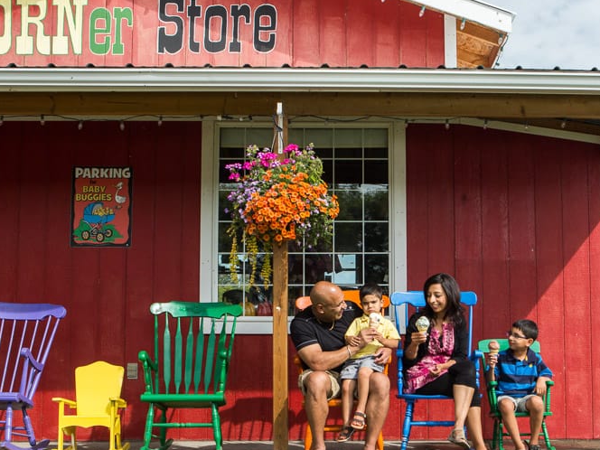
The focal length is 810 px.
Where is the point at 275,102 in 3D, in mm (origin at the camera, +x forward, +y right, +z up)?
(4677, -143, 708)

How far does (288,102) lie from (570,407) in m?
2.85

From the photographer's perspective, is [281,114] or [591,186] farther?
[591,186]

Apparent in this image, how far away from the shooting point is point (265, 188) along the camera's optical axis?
4.41m

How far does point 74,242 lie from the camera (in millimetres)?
5598

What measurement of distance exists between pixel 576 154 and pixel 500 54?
128 cm

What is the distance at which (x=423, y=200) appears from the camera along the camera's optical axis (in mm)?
5617

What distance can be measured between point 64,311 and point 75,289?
334mm

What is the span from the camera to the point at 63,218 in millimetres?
5618

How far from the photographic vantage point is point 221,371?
4.83 metres

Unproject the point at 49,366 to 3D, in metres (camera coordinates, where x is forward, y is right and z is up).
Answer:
(5.52, -1.70, -0.96)

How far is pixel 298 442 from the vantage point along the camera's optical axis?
5.35 metres

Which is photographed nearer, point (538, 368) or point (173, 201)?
point (538, 368)

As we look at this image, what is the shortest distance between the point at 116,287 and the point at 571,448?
316 centimetres

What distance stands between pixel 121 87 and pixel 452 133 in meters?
2.38

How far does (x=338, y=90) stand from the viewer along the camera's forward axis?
14.9 ft

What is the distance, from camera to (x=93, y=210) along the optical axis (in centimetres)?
562

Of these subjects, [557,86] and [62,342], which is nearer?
[557,86]

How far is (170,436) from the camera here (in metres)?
5.45

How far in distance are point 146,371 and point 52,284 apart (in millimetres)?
1211

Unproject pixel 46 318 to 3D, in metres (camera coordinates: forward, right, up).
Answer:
(5.53, -1.72, -0.64)
